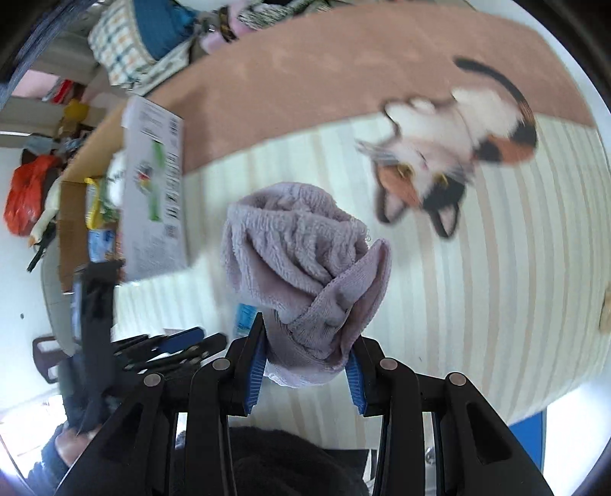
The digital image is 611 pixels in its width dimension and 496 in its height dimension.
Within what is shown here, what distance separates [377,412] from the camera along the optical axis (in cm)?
6.4

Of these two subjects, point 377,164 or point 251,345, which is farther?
point 377,164

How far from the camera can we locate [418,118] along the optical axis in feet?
0.721

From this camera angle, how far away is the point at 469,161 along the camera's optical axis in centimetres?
20.8

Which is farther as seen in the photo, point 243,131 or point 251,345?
point 243,131

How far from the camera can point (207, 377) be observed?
2.63 inches

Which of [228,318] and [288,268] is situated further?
[228,318]

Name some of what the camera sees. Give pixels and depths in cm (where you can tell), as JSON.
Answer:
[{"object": "pink band", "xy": [325, 69]}, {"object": "cardboard box", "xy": [153, 191], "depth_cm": 24.7}, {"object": "lilac towel", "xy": [302, 256], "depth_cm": 8.1}]

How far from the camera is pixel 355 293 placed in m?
0.083

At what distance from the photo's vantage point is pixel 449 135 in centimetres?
21.1

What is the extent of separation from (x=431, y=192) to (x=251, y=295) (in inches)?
9.16

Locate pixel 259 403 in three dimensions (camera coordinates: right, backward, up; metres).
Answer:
(-0.069, -0.313, -0.225)

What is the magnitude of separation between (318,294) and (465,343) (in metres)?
0.256

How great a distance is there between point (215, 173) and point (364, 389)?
316mm

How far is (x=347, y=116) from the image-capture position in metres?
0.244

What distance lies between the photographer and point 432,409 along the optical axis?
2.37 inches

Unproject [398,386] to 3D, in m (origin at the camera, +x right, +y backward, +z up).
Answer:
(0.030, -0.063, -0.041)

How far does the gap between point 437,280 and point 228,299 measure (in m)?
0.265
